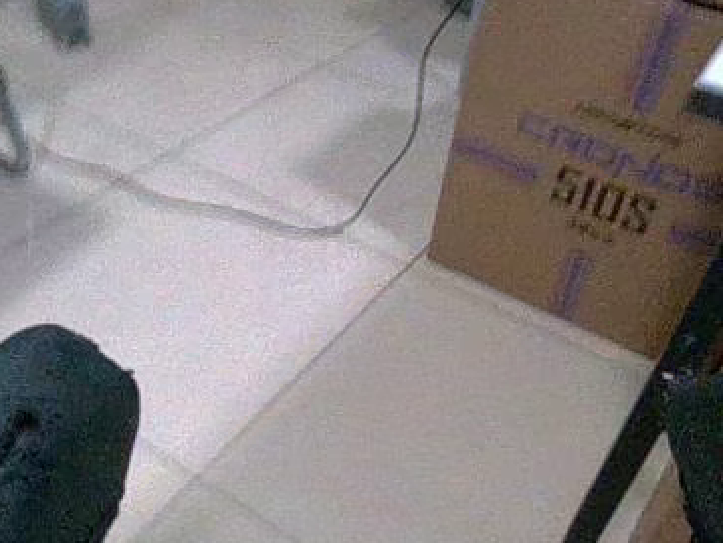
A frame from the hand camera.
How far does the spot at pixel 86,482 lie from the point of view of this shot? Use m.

0.081 m

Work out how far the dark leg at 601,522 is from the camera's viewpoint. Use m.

0.647 m

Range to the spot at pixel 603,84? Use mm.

1058 mm

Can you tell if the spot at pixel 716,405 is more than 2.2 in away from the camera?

yes

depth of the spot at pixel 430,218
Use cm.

145.1 cm

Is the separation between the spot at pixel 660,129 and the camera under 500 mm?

no

